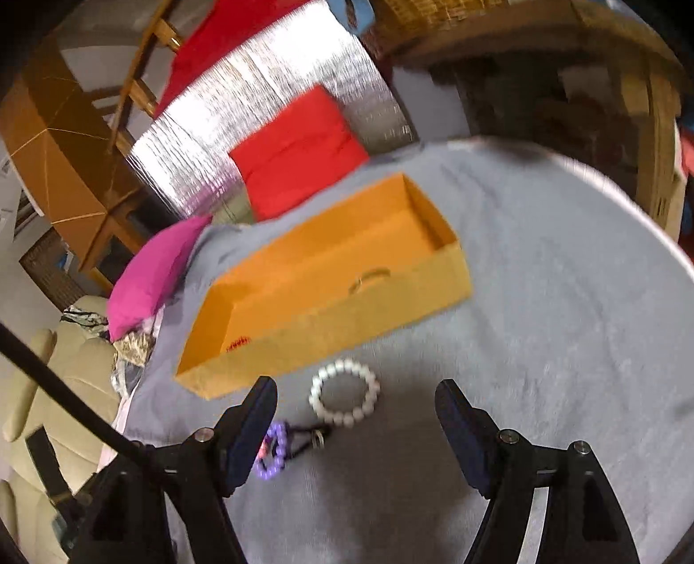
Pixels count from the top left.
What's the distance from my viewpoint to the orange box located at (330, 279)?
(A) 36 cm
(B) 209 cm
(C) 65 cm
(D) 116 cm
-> (A) 36 cm
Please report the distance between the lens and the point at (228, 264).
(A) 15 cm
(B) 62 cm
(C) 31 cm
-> (B) 62 cm
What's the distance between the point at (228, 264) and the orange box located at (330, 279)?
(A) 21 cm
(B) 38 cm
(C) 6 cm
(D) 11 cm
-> (B) 38 cm
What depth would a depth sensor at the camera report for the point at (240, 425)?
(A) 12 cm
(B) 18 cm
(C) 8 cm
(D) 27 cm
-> (C) 8 cm
